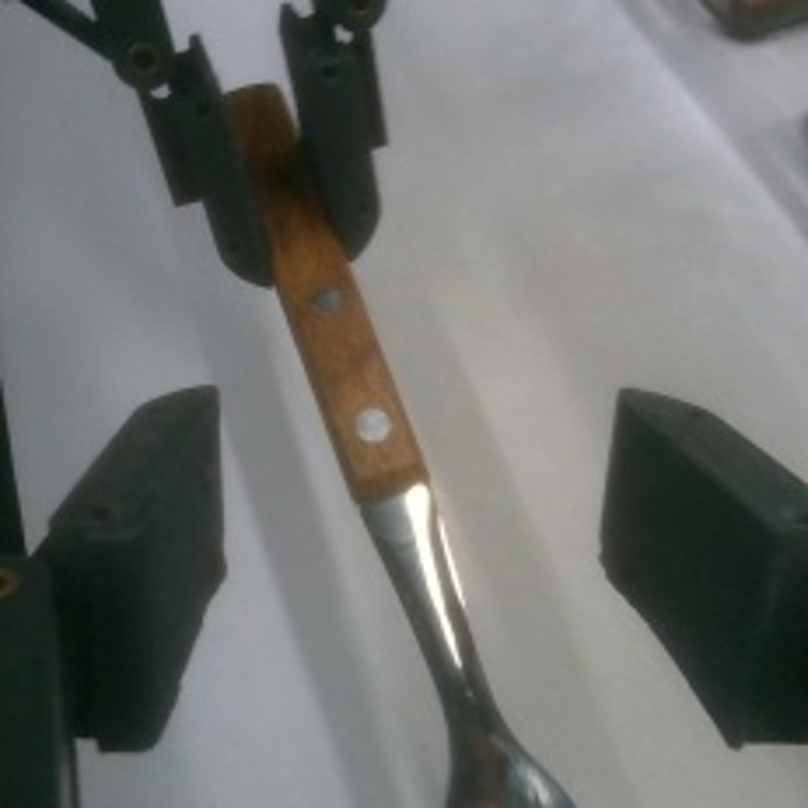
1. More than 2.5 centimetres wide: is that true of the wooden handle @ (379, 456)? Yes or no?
No.
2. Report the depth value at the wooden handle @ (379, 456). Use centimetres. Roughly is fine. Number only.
13
